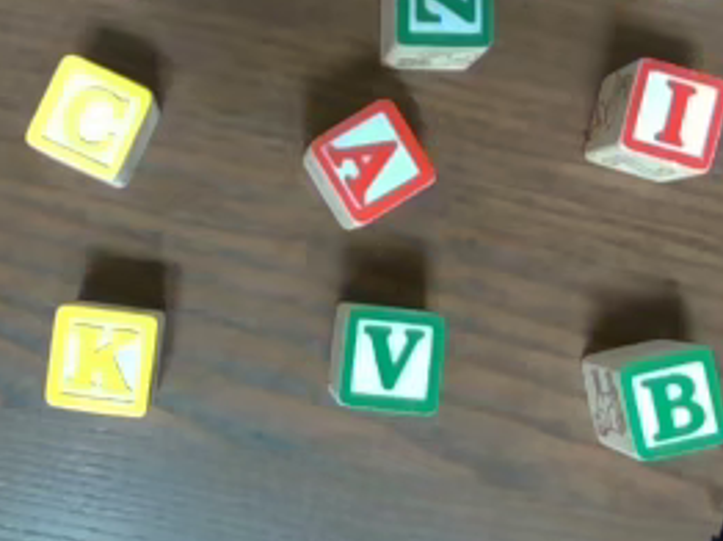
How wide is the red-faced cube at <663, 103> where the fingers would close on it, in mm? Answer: 37 millimetres
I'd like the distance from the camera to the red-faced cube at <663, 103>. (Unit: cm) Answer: 27.4 centimetres
